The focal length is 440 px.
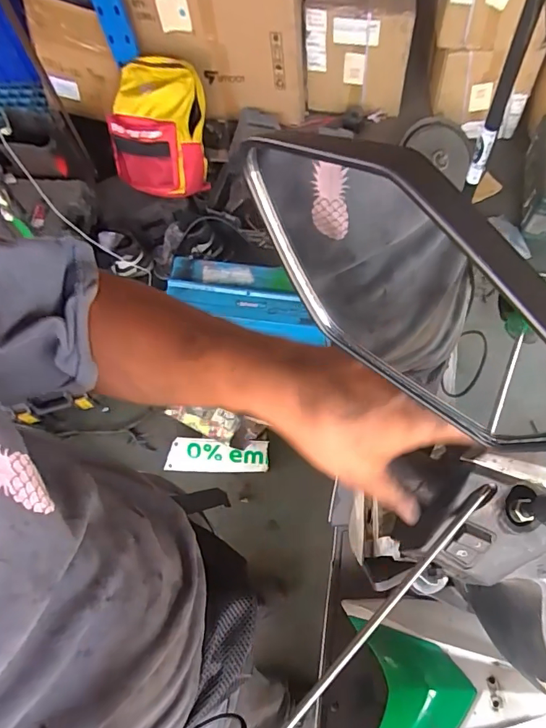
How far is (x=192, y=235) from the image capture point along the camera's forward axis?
179.0 centimetres

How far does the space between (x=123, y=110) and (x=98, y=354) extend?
1.733m

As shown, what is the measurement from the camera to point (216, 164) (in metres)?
2.008

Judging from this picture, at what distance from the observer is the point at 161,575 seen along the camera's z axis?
0.339m

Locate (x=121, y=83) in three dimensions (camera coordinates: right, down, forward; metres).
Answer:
(-0.482, -0.901, 1.804)

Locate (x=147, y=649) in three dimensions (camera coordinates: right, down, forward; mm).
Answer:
(-90, 207, 296)

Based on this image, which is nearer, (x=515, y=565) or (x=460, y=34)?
(x=515, y=565)

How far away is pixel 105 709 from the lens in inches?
9.99

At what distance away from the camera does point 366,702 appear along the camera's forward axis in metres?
0.741

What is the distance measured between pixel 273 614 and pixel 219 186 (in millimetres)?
1573

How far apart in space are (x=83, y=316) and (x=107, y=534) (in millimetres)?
157

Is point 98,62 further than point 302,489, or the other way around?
point 98,62

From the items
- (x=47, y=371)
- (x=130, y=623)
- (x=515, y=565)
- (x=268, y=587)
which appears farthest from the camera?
(x=268, y=587)

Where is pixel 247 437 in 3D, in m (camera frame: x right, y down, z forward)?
(-0.073, 0.245, 1.374)

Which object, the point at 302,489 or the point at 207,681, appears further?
the point at 302,489

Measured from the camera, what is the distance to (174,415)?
1.463 meters

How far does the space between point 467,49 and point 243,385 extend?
1.967 metres

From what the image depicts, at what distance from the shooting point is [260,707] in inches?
24.89

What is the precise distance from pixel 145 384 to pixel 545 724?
3.105ft

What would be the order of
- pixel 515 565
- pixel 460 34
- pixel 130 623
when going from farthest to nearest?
pixel 460 34 > pixel 130 623 > pixel 515 565

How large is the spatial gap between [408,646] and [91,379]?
77.7 centimetres

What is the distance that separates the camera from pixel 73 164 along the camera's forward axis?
1884mm

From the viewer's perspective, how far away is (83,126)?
86.11 inches
